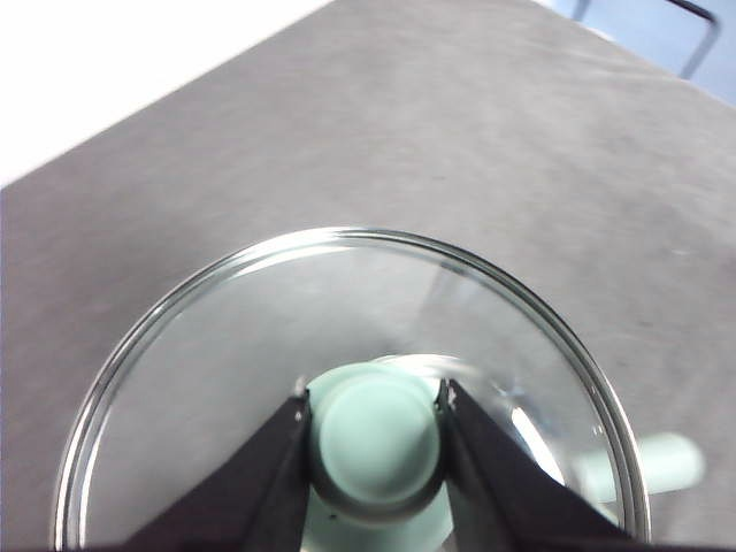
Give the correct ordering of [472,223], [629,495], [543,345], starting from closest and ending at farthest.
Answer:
[629,495] < [543,345] < [472,223]

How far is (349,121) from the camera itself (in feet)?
1.909

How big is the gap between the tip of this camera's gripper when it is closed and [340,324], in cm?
5.9

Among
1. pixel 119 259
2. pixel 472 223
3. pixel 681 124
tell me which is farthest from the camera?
pixel 681 124

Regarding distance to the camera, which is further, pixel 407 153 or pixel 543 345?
pixel 407 153

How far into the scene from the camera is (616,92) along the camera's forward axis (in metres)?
0.659

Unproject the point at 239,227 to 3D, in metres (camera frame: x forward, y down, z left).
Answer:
(0.493, -0.047, 0.129)

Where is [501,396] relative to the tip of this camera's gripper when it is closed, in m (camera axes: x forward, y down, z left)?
(0.039, 0.008, -0.038)

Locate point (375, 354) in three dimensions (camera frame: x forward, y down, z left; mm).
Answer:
(183, 27, 0)

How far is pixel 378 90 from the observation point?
24.21 inches

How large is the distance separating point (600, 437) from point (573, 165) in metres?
0.490

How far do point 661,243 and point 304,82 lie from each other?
428 mm

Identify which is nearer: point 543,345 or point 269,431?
point 269,431

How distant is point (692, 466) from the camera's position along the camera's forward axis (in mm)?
301

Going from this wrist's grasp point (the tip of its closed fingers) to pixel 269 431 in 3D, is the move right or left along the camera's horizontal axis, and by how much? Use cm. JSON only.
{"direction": "left", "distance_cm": 2.1}

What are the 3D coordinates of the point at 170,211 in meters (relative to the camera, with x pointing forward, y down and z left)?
(0.494, -0.062, 0.194)

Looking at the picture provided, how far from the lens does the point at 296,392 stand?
0.177 meters

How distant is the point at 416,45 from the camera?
66.7 cm

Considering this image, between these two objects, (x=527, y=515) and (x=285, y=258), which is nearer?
(x=527, y=515)

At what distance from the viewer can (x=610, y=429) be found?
0.503ft

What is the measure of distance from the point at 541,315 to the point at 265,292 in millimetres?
89

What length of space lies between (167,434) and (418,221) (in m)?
0.390

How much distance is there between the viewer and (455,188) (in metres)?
0.549

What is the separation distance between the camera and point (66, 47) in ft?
1.490

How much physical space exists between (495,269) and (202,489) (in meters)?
0.121

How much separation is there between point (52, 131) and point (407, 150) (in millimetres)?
348

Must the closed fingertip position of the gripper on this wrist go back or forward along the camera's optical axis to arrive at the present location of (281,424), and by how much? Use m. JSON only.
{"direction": "back", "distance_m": 0.023}
